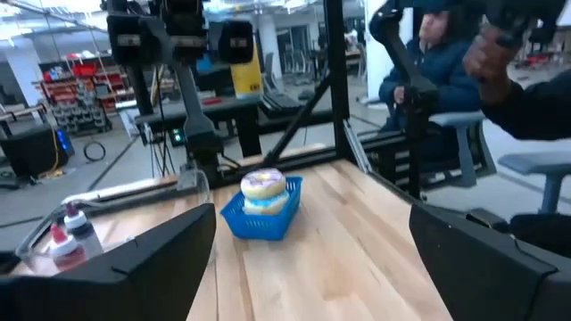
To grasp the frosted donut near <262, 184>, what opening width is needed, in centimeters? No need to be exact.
8 centimeters

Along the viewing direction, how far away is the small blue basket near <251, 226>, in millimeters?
487 millimeters

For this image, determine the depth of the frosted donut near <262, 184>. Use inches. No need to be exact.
20 inches

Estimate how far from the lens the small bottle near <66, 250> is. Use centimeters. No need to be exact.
38 centimeters

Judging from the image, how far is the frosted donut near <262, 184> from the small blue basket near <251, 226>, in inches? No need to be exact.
3 inches

